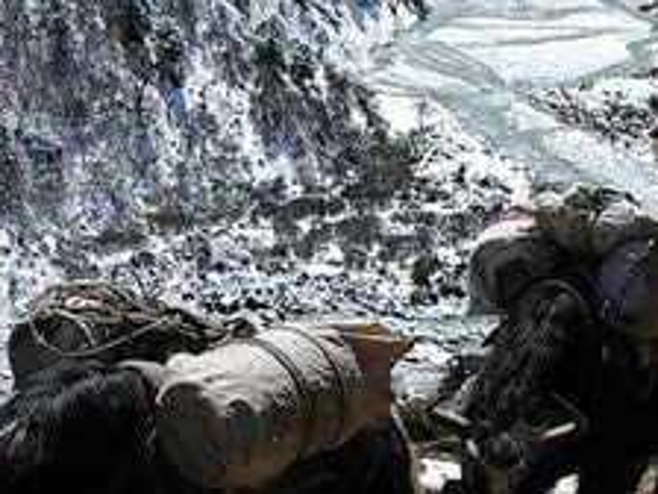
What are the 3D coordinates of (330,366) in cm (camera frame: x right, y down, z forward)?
(0, 34, 416)

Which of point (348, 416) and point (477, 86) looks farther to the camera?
point (477, 86)

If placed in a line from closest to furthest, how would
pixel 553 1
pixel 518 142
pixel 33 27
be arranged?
1. pixel 33 27
2. pixel 518 142
3. pixel 553 1

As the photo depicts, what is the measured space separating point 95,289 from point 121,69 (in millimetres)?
11431

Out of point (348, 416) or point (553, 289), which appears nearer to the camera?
point (348, 416)

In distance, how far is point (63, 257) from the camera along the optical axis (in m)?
12.6

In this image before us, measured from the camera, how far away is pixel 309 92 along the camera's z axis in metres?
17.6

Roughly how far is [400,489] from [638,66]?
19805 mm

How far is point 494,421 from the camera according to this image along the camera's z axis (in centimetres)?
529

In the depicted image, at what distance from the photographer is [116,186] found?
560 inches

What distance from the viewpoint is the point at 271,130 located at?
16343mm

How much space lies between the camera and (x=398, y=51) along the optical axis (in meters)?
22.6

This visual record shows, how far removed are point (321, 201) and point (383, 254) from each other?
1.73 m

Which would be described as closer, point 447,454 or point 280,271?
point 447,454

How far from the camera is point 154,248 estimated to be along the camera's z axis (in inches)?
519

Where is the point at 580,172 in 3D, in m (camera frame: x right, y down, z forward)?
(2.91, -0.87, 17.40)

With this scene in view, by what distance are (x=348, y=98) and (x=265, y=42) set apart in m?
1.30

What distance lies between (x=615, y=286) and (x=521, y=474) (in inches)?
37.7

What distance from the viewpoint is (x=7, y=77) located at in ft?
48.3

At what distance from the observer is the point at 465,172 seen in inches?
656

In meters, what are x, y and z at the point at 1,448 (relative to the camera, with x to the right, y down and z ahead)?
(-0.86, 0.53, 3.69)

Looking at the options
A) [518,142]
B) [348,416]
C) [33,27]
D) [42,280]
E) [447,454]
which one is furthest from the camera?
[518,142]

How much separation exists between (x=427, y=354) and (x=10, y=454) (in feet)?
26.0
